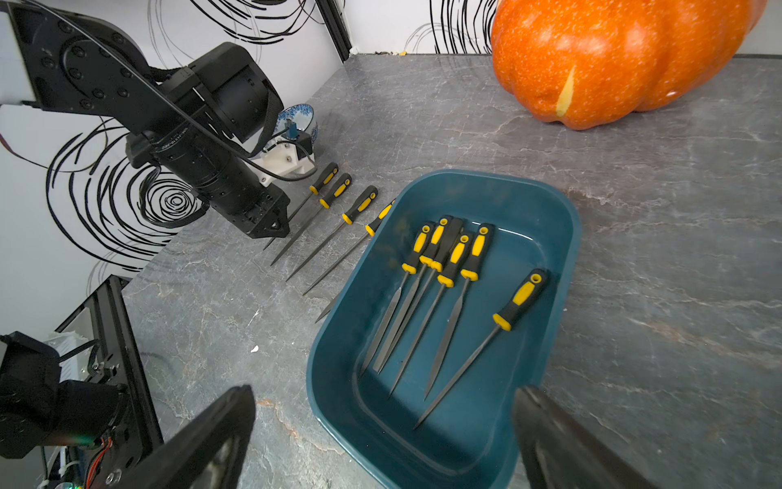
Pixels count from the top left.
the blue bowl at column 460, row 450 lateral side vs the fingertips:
right
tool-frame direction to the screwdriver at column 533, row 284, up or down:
down
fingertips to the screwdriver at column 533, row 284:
19.9 cm
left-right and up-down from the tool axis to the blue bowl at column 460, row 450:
6.0 cm right, then 14.4 cm down
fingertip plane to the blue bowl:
6.2 cm
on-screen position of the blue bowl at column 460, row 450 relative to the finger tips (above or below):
below
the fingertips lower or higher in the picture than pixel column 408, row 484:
higher
